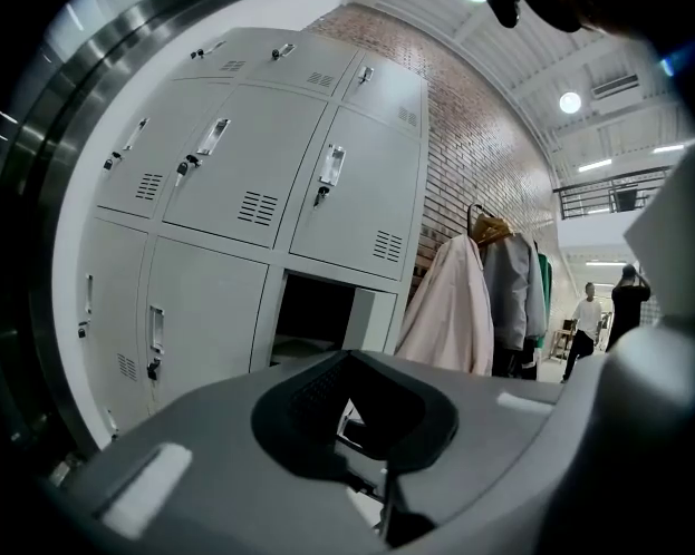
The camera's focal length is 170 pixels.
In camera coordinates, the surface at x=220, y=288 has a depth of 27 centimetres.
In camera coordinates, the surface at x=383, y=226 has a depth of 37 centimetres.
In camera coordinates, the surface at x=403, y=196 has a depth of 38 centimetres.
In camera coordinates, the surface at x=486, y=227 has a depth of 77 centimetres.
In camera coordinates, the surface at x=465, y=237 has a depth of 73 centimetres.
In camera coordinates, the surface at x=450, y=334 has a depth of 59 centimetres.
